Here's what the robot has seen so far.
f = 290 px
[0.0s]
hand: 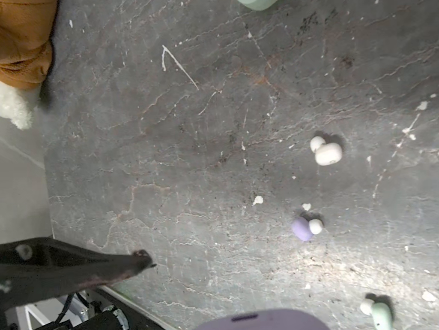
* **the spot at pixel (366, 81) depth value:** 211 millimeters
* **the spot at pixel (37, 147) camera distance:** 665 millimeters
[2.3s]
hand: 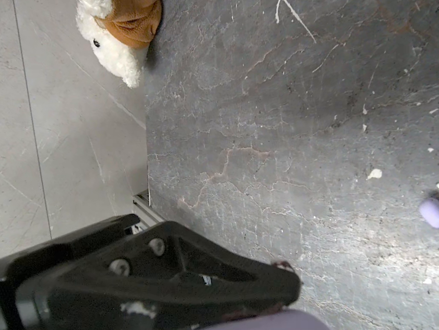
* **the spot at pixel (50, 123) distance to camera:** 607 millimeters
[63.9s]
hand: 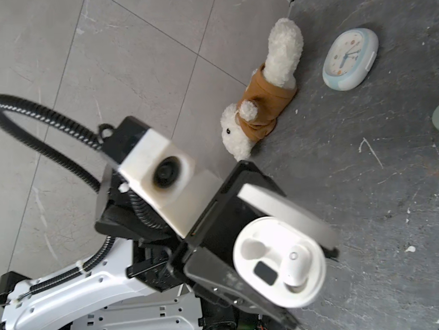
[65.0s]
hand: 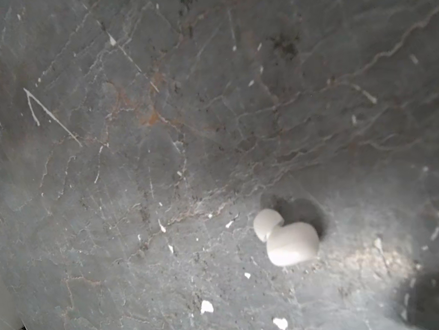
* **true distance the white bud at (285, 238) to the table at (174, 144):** 73 millimeters
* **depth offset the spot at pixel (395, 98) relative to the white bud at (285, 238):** -22 millimeters
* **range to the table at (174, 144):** 148 millimeters
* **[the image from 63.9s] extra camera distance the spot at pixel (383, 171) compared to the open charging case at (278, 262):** 279 millimeters
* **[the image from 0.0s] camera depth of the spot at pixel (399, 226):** 200 millimeters
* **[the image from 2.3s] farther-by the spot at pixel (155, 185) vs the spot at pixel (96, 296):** 523 millimeters
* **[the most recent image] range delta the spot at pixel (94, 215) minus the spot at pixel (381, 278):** 129 millimeters
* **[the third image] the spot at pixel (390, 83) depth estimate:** 472 millimeters
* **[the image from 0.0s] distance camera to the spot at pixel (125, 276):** 116 millimeters
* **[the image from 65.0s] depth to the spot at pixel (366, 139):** 88 millimeters
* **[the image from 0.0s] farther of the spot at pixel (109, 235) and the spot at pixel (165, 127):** the spot at pixel (109, 235)
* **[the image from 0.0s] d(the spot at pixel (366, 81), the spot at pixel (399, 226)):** 105 millimeters
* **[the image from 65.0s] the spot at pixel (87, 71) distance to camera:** 178 millimeters
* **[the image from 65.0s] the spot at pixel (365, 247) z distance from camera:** 96 millimeters
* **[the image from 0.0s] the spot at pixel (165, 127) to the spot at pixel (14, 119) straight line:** 300 millimeters
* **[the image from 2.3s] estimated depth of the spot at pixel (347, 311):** 263 millimeters
